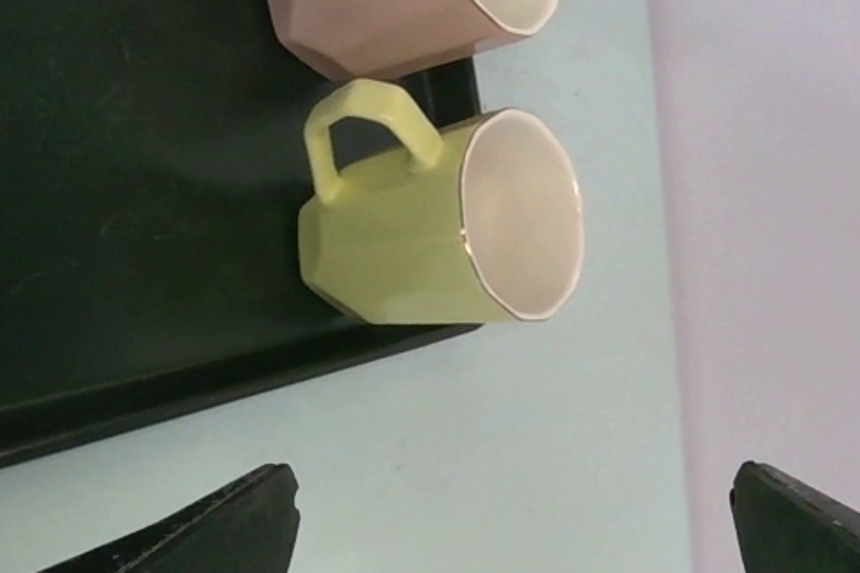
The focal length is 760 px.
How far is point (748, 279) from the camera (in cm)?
63.3
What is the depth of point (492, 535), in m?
0.46
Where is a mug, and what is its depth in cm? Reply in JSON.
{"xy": [439, 237], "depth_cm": 27.5}
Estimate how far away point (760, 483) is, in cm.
13.5
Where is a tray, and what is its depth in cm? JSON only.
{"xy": [34, 175], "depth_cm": 25.8}
